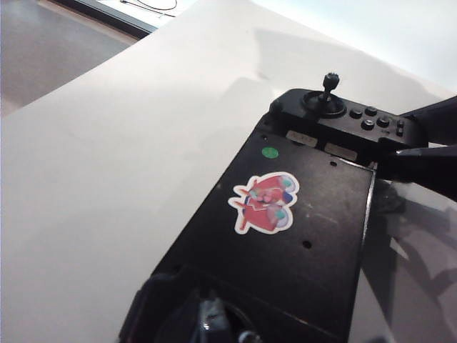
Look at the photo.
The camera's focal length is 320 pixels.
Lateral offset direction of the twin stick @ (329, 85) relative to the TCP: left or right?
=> Right
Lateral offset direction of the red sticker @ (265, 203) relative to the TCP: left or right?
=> Right
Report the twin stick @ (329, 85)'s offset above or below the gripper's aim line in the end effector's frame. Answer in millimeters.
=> 27mm up
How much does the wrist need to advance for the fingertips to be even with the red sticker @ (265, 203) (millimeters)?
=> 72mm
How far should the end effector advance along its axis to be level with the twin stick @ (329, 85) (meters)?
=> 0.147m
